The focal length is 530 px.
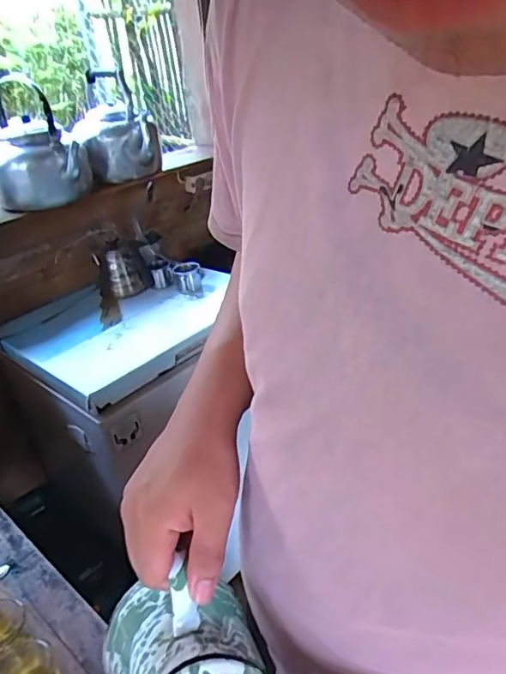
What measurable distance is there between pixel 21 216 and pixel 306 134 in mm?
1156

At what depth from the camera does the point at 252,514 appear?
0.375 m

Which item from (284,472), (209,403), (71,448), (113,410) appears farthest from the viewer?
(71,448)

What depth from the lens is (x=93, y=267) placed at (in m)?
1.520

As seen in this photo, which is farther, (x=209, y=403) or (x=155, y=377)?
(x=155, y=377)

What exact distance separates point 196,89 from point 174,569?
5.246 ft

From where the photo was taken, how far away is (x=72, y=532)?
4.728 feet

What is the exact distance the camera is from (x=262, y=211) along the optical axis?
0.306 meters

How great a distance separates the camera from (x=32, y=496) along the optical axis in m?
1.528

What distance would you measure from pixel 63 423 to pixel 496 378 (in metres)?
1.633

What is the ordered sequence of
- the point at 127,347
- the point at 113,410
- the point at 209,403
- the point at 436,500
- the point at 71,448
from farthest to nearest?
1. the point at 71,448
2. the point at 127,347
3. the point at 113,410
4. the point at 209,403
5. the point at 436,500

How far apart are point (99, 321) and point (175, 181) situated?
0.589 metres

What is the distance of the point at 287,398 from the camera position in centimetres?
31.4

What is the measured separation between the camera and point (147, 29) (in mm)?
2415

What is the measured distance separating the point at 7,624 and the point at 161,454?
0.383 metres

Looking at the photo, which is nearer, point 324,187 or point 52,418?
point 324,187

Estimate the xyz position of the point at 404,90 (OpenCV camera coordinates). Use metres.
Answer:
(0.059, -0.096, 0.204)

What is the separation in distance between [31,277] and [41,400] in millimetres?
446

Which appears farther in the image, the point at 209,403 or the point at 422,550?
the point at 209,403

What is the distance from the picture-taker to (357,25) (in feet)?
0.729

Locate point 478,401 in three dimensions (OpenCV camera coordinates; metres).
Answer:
(0.089, 0.025, 0.207)

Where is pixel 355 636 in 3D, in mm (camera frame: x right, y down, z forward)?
(59, 171, 301)

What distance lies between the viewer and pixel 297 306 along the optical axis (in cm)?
28.7
